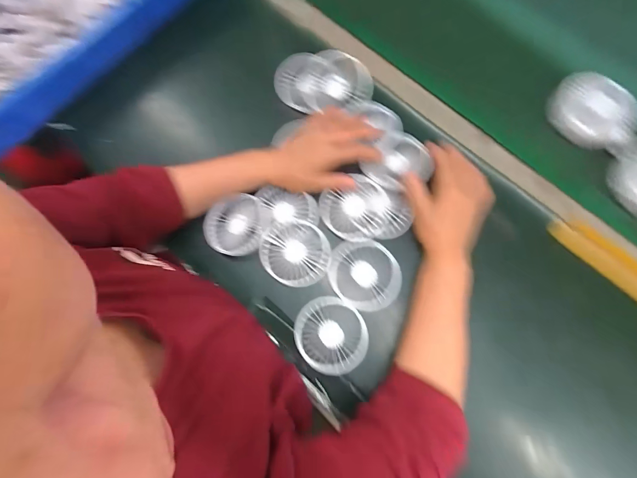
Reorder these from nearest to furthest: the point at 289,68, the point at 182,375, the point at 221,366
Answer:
the point at 182,375, the point at 221,366, the point at 289,68

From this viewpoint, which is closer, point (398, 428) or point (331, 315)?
point (398, 428)

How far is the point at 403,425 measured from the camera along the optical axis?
31.5 centimetres

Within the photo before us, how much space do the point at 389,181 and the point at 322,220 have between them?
114mm

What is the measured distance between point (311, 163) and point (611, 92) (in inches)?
16.40

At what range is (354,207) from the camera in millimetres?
456

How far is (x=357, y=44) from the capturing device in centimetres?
55.0

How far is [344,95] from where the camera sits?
0.490 metres

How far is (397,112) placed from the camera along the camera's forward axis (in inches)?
18.74

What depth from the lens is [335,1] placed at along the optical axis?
41.81 inches

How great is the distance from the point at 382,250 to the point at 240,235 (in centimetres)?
19.9

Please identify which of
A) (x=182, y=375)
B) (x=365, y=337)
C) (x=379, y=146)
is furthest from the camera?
(x=379, y=146)

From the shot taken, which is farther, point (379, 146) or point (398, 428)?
point (379, 146)

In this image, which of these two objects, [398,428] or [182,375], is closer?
[182,375]

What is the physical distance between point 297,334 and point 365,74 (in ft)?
1.237

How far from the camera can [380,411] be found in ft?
1.103

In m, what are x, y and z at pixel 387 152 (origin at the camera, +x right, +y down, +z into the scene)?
(0.100, -0.126, 0.477)

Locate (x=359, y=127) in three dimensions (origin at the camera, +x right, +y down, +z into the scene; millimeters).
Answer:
(58, -158, 466)

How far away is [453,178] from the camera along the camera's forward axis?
406 millimetres

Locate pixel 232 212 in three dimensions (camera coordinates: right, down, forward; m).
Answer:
(-0.125, -0.038, 0.475)

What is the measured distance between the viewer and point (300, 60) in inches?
20.40

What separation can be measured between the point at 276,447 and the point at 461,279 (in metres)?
0.281

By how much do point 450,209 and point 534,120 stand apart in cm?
40.3
